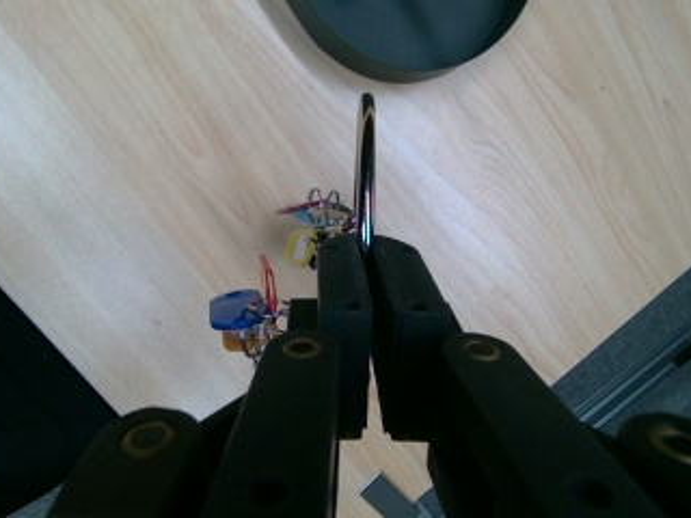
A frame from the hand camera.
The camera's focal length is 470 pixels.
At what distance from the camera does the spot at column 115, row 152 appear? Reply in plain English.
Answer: From the lens, the spot at column 115, row 152 is about 26.1 cm away.
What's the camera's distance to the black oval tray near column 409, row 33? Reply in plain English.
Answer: The distance from the camera to the black oval tray near column 409, row 33 is 29.2 cm.
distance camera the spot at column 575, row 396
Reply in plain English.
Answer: From where the picture was taken, the spot at column 575, row 396 is about 117.8 cm away.
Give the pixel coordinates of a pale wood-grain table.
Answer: column 85, row 139
